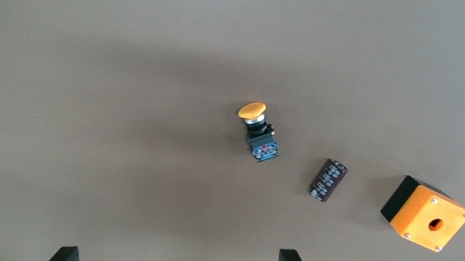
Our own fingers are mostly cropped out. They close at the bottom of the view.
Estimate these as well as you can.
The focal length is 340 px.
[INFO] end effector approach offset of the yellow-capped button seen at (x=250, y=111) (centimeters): 31.1
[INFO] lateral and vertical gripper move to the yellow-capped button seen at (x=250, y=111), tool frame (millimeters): right: 76 and up: 53
